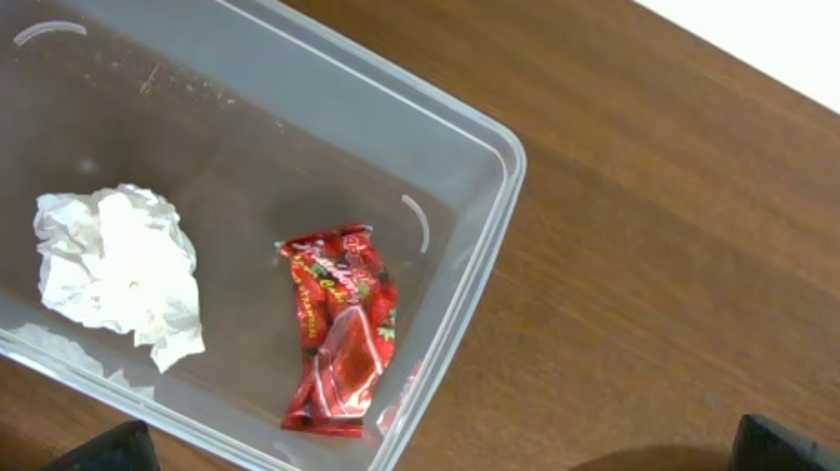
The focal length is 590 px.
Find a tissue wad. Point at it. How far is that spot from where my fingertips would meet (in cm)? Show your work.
Where the fingertips would meet: at (444, 450), depth ~ 9.5 cm
Tissue wad: at (120, 268), depth ~ 28.7 cm
Ahead = object depth - fingertip depth = 28.7 - 9.5 = 19.2 cm
Right of the fingertips ~ -16.0 cm
Down from the fingertips ~ -2.1 cm
Distance = sqrt(ahead**2 + right**2 + down**2) = sqrt(19.2**2 + (-16.0)**2 + (-2.1)**2) = 25.1 cm
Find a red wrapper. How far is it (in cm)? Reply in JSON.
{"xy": [339, 350], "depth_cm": 31.0}
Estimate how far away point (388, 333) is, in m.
0.312
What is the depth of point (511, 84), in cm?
41.2
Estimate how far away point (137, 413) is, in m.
0.250
